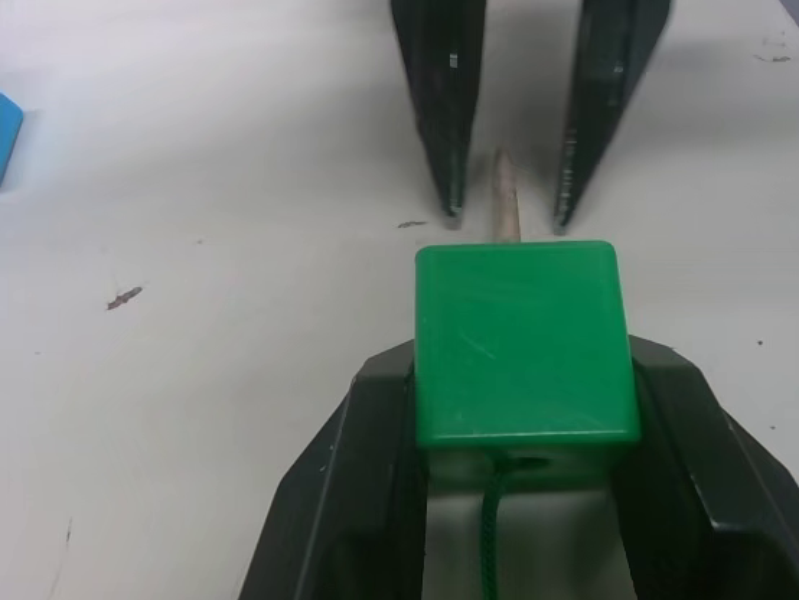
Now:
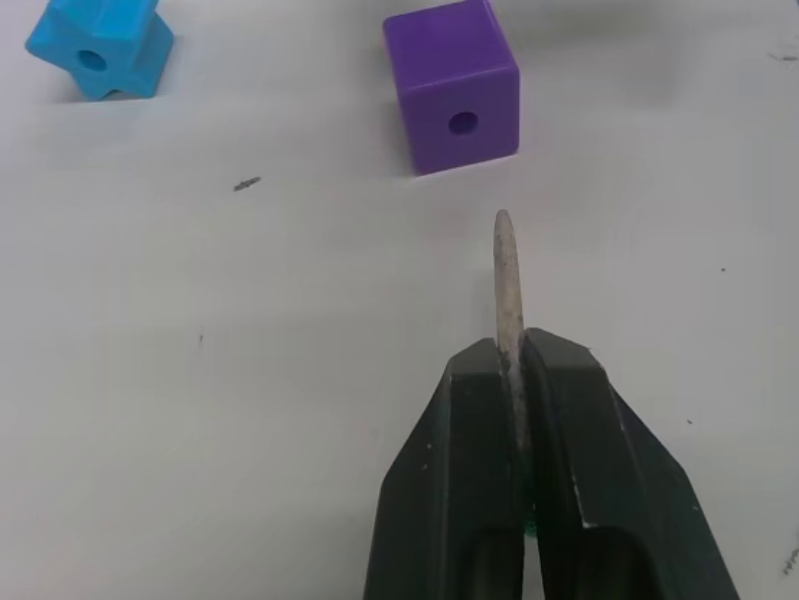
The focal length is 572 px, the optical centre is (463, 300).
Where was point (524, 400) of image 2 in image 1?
on the gripper
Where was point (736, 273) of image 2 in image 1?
[783, 342]
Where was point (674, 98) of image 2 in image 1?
[656, 121]
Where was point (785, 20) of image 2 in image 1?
[764, 14]
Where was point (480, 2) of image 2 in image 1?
moved
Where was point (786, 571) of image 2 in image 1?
out of view
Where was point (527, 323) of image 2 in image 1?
hidden
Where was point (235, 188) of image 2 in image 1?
[109, 305]
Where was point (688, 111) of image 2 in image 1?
[676, 135]
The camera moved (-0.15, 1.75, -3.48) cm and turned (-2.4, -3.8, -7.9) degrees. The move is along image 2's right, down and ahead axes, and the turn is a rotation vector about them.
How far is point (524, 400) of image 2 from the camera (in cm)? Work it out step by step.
Match in image 1: it moves with the camera, so can't triangulate
Depth by eye ≈ 8.7 cm
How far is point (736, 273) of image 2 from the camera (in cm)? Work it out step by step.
Match in image 1: (783, 342)
Lens distortion: small
Without the rotation = (783, 342) rotated by (2.4, 3.8, 7.9) degrees = (826, 367)
Disparity in y = 367 − 273 = 94 px
Pixels from centre = 367 − 300 = 67 px
Depth = (focal length × move down − pixels from centre × move ahead) ÷ disparity = (572 × 1.75 − 67 × (-3.48)) ÷ 94 = (1001 − (-233.16)) ÷ 94 = 1234.16 ÷ 94 = 13.1 cm
